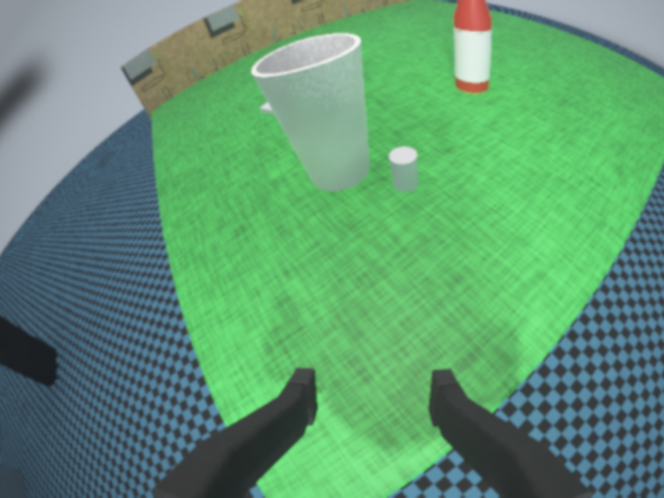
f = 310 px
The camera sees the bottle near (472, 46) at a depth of 0.25 meters.
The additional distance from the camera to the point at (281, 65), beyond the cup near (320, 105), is 0.03 meters.
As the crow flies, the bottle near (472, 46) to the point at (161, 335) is 1.42 meters.
